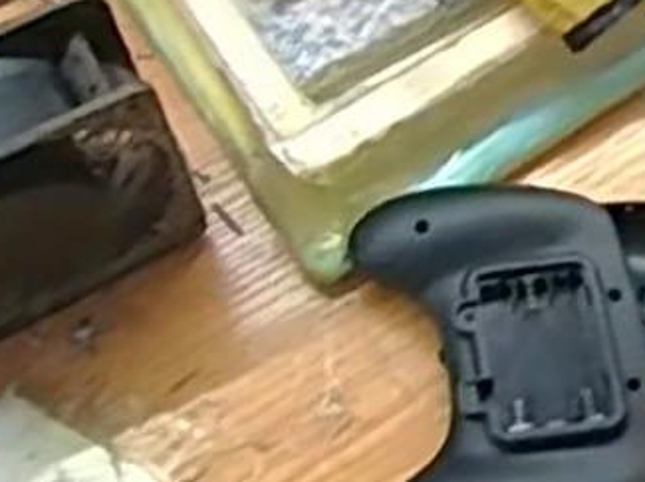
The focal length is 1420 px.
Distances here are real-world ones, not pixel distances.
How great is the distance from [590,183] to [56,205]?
0.188 meters

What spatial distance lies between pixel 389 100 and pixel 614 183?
0.090 metres

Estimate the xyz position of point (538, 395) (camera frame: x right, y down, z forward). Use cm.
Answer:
(6.8, 4.8, 44.9)

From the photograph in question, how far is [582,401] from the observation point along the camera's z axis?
44.8 centimetres

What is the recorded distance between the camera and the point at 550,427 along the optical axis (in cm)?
44.0

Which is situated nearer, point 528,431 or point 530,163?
point 528,431

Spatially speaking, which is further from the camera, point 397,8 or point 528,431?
point 397,8

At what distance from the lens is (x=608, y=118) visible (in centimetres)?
50.6

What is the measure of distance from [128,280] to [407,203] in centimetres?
10.1

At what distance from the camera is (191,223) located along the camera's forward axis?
48.3cm

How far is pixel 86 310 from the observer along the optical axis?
0.493 meters

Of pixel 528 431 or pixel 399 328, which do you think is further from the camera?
pixel 399 328

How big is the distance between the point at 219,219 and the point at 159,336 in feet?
0.150

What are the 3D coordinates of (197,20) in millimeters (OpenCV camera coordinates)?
(-42, -75, 480)

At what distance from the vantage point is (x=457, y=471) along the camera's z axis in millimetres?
442

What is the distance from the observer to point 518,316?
45.8 cm

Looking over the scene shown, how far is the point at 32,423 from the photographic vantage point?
0.479 m

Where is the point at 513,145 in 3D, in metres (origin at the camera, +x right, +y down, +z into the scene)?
(0.067, -0.034, 0.500)

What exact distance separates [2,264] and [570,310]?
0.595ft

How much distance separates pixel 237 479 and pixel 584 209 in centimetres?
14.5

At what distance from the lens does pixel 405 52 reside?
19.91 inches
